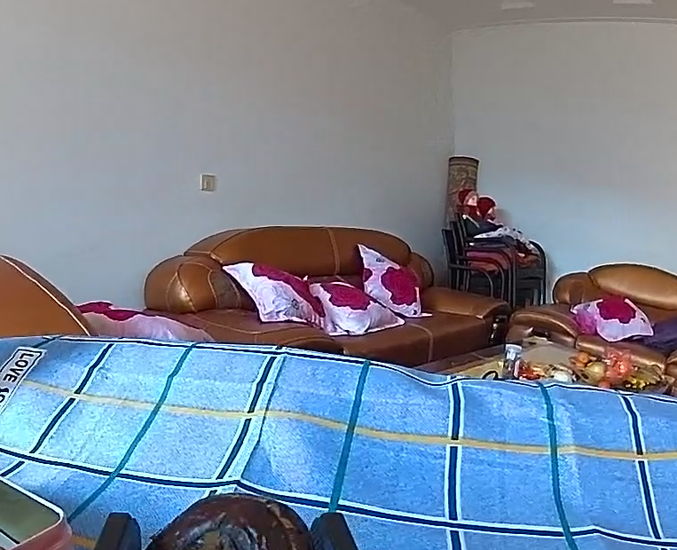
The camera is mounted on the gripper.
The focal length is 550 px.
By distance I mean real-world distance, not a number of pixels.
[request] Measure the spot at [580, 201] to the spot at [625, 318], straight line.
[reply] 1.24 m.
[request] Range to the spot at [287, 247]?
[reply] 2.98 m.
[request] what's the real distance the spot at [536, 262] to the spot at [58, 41]
[reply] 3.43 m.
[request] Quick one: the spot at [625, 318] or the spot at [536, 262], which is farther out from the camera?
[reply] The spot at [536, 262].
[request] The spot at [580, 201] farther than the spot at [234, 487] by?
[reply] 3.64 m.
[request] The spot at [254, 265] from the spot at [287, 247], distance?
[reply] 0.46 m.
[request] Estimate the distance from the camera to the spot at [254, 265].
[reply] 2.55 m.
[request] the depth at the spot at [58, 41]?
[reply] 2.19 m.
